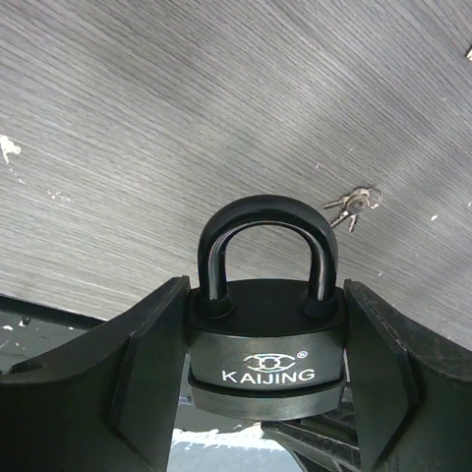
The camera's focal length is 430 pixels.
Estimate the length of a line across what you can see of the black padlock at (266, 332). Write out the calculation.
True span ≈ 7.3 cm
Edge pixels: (266, 195), (266, 420)
Apparent span = 420 − 195 = 225 px
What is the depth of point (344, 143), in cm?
25.7
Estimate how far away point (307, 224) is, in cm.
12.3
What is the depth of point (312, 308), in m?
0.131
